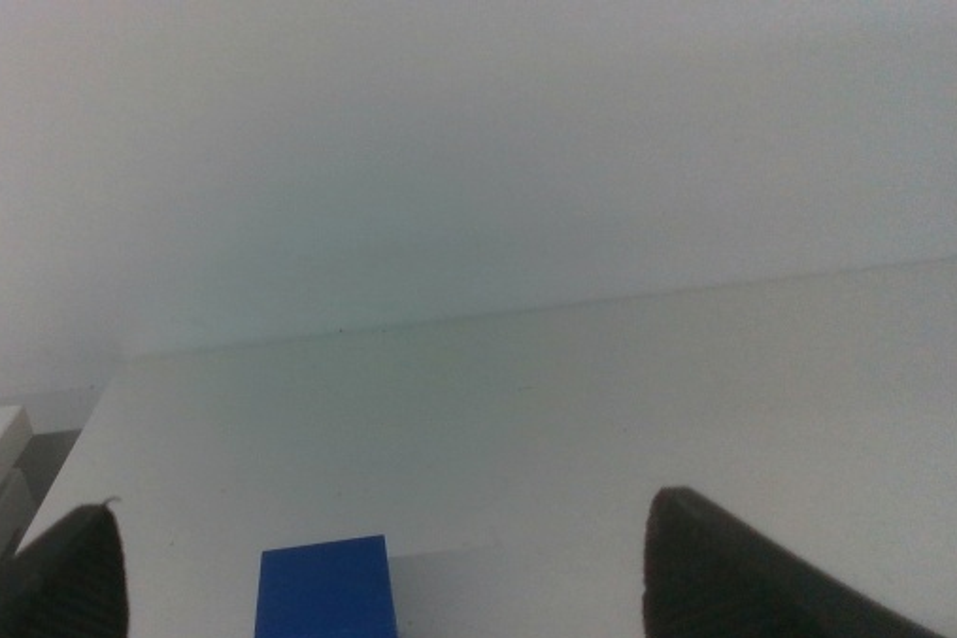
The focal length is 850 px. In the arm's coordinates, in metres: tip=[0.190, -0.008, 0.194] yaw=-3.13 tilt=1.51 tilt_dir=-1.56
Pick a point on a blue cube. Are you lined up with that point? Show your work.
Blue cube: pixel (329, 608)
Spot straight below the gripper: below the picture
Gap right in the picture ~ -0.030 m
Gap up in the picture ~ 0.145 m
Picture right, in the arm's axes = (cos(yaw), sin(yaw)) = (cos(-3.13), sin(-3.13)) = (-1.000, -0.012)
Picture up, in the arm's axes = (-sin(yaw), cos(yaw)) = (0.012, -1.000)
Move = gap right * picture right + gap up * picture up = -0.030 * (-1.000, -0.012) + 0.145 * (0.012, -1.000) = (0.032, -0.145) m
New position = tip + move = (0.190, -0.008) + (0.032, -0.145) = (0.222, -0.153) m
Distance to move = sqrt(0.032**2 + (-0.145)**2) = 0.148 m
Lined up (within 0.02 m)? 0.148 >= 0.02, so no
